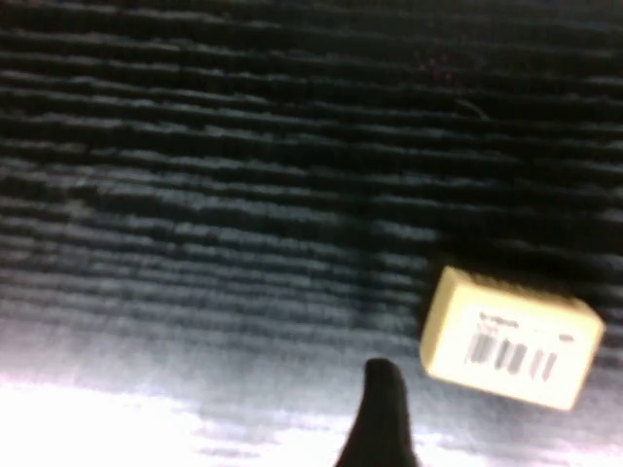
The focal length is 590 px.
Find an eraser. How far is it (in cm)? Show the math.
Pixel: (513, 337)
Edges: (496, 394), (524, 288)
Apparent size = √((524 − 496)² + (394 − 288)²) = 110 px
Physical size ≈ 2.5 cm
Depth = focal length × physical size / apparent size = 590 × 2.5 / 110 = 13.4 cm
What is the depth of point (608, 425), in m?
0.157
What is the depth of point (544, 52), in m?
0.129
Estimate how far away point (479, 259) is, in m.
0.144
